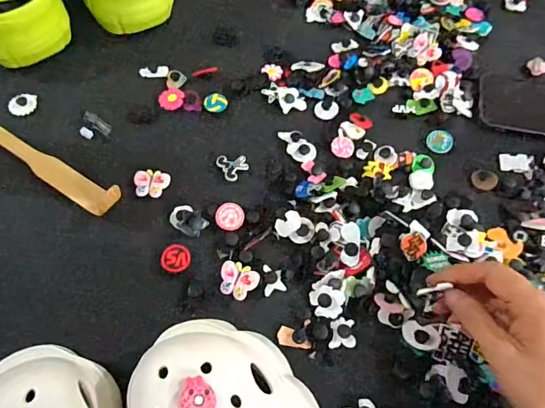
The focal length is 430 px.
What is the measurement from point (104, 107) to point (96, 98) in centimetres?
1.6

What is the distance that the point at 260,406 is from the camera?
0.867 ft

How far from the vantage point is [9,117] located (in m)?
0.447

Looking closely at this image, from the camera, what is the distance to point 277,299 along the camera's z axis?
372 millimetres

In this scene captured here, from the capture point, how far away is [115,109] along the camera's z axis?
46.8cm

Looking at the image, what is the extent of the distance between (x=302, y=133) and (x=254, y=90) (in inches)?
3.00

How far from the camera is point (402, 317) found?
14.19 inches

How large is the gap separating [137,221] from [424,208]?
0.272 m

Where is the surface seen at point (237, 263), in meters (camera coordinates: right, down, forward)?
(-0.030, 0.052, 0.372)

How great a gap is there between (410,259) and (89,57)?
0.414 m

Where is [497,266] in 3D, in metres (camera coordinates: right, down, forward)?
(0.159, 0.045, 0.316)

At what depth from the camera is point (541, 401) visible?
0.272 m

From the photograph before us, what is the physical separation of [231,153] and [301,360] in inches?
8.34

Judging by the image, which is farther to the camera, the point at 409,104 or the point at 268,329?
the point at 409,104

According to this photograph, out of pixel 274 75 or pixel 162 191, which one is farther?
pixel 274 75

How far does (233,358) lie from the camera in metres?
0.279

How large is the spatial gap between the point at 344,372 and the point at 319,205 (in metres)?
0.152

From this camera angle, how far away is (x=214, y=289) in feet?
1.215

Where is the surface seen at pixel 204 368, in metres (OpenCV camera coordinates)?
(-0.043, 0.104, 0.266)

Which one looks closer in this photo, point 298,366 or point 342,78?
point 298,366

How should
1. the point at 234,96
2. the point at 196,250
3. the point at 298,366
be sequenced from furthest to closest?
1. the point at 234,96
2. the point at 196,250
3. the point at 298,366

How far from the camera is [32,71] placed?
47.8 centimetres

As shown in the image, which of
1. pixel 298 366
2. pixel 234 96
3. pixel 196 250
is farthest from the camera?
pixel 234 96
